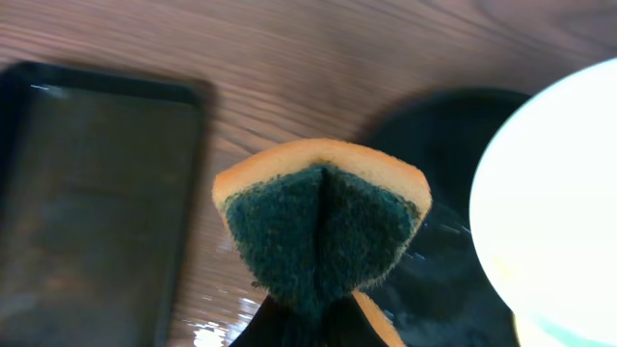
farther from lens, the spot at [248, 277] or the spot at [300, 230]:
the spot at [248, 277]
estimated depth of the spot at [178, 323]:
29.2cm
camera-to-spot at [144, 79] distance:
30.5cm
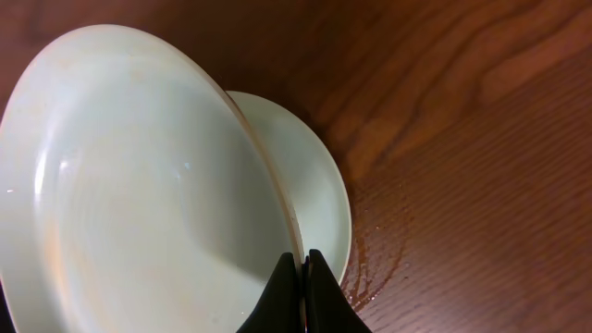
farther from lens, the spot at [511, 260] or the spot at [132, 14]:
the spot at [132, 14]
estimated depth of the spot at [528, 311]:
18.6cm
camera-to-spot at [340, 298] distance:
6.4cm
